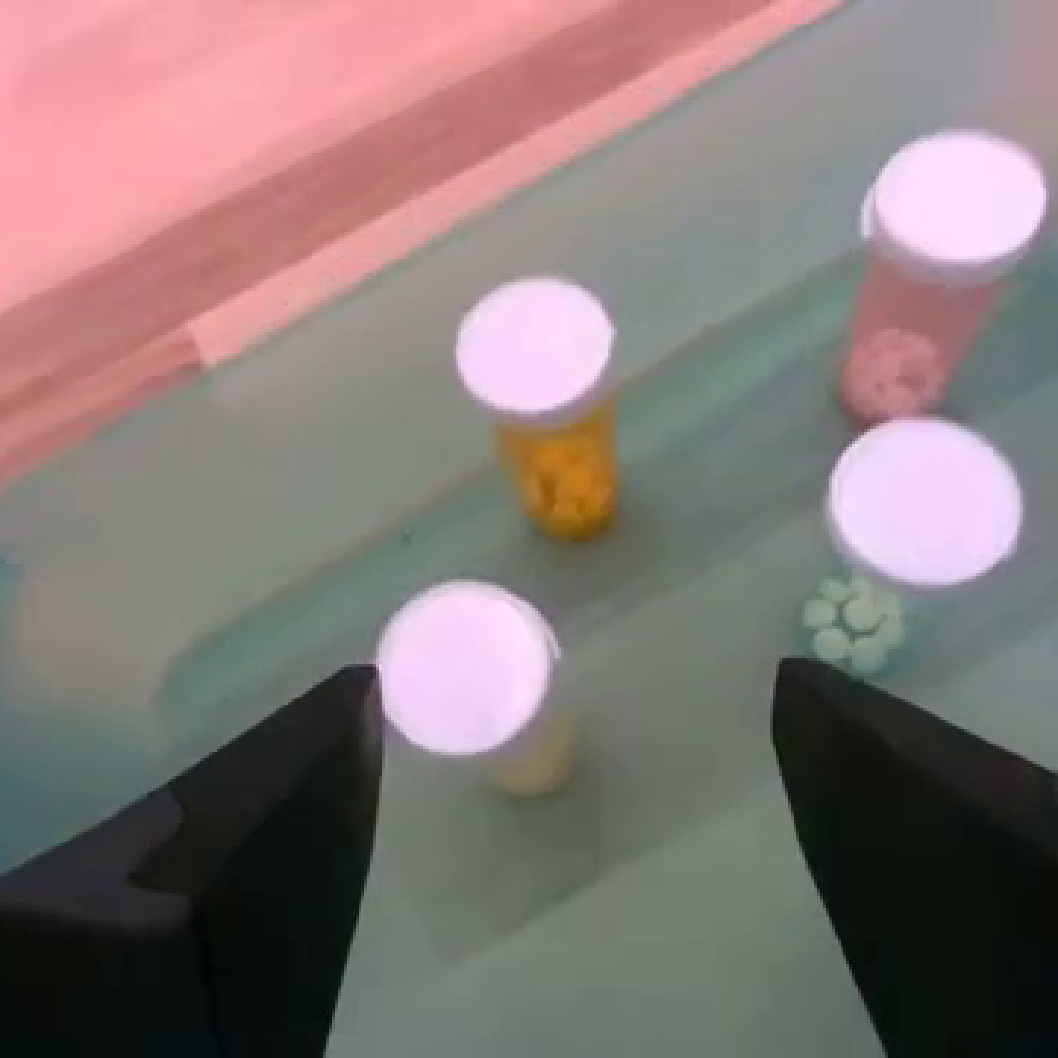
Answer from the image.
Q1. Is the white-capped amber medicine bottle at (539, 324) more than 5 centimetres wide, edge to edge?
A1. No

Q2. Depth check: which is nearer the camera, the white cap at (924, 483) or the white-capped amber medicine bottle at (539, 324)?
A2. white cap

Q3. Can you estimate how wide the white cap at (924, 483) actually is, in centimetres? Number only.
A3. 2.8

